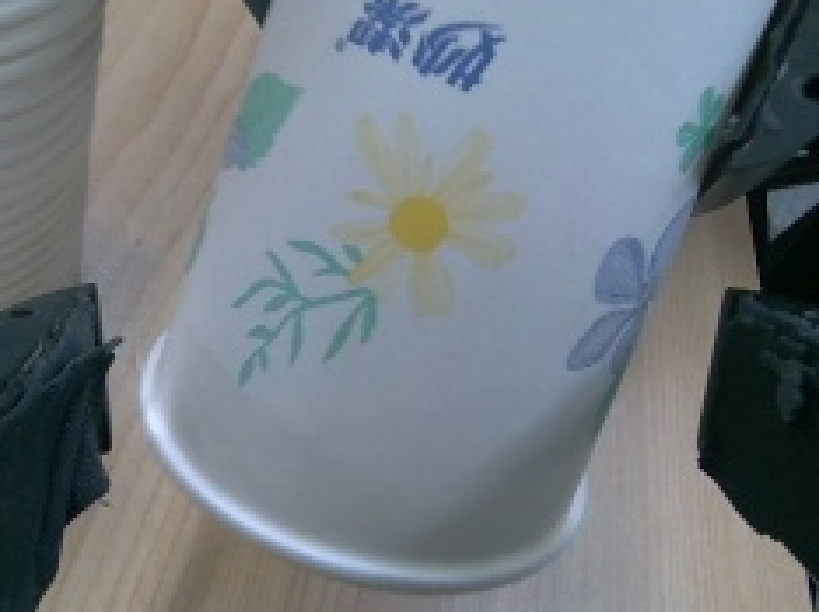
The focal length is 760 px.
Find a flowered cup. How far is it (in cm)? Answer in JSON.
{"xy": [505, 43], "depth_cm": 7.0}
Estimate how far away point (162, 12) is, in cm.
27.9
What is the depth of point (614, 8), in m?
0.068
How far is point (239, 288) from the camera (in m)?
0.087
